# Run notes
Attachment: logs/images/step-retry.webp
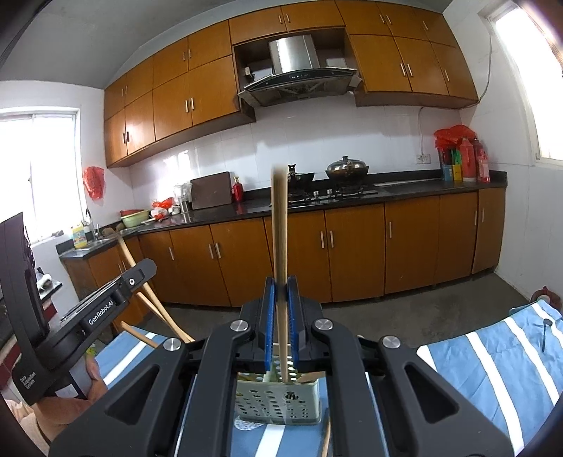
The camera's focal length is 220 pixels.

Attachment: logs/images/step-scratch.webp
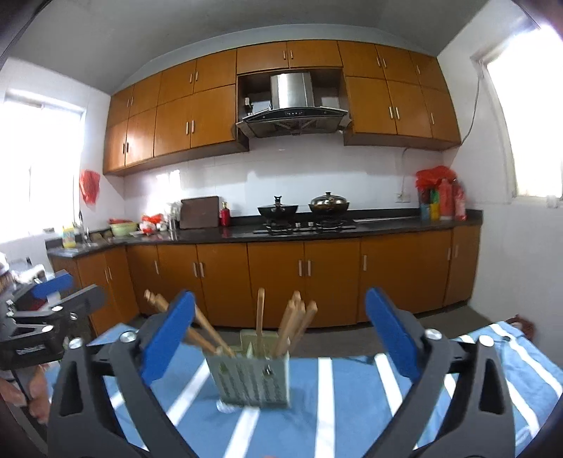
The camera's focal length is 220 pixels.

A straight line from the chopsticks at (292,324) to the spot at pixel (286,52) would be 2.03 meters long.
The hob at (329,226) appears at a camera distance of 1.54 meters.
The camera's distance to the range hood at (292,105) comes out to 1.55 meters.
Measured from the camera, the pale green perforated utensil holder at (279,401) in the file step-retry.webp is 0.21 meters away.
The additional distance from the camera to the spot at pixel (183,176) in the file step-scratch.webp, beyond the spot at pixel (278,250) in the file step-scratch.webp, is 0.59 meters.
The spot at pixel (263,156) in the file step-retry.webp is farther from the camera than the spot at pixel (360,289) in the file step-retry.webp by 0.42 meters.
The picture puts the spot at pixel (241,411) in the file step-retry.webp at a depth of 0.24 meters.
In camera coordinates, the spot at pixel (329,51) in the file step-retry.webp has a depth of 1.45 meters.
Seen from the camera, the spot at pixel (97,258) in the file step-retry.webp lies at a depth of 1.13 meters.
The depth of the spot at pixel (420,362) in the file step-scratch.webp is 0.06 meters.
